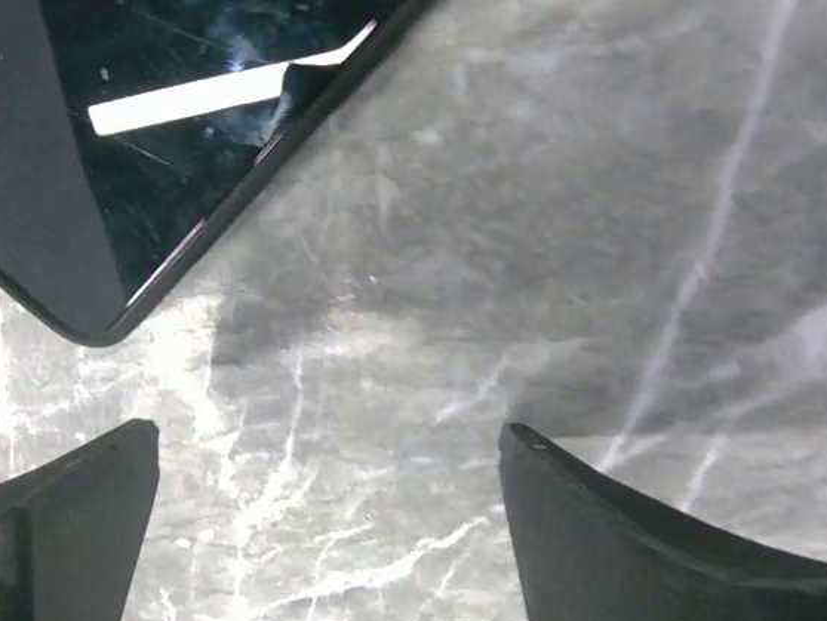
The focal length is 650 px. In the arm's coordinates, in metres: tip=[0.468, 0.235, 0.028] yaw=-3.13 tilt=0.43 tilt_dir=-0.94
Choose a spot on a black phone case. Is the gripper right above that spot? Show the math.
Black phone case: at (377, 48)
Spot straight below the gripper: (341, 402)
Error right in the image: about 0.007 m
Error up in the image: about 0.080 m
Image right, in the arm's axes = (cos(yaw), sin(yaw)) = (cos(-3.13), sin(-3.13)) = (-1.000, -0.012)
Image up, in the arm's axes = (-sin(yaw), cos(yaw)) = (0.012, -1.000)
Move = error right * image right + error up * image up = 0.007 * (-1.000, -0.012) + 0.080 * (0.012, -1.000) = (-0.006, -0.080) m
New position = tip + move = (0.468, 0.235) + (-0.006, -0.080) = (0.462, 0.155) m
Distance to move = sqrt((-0.006)^2 + (-0.080)^2) = 0.080 m
Lined up (within 0.02 m)? 0.080 >= 0.02, so no
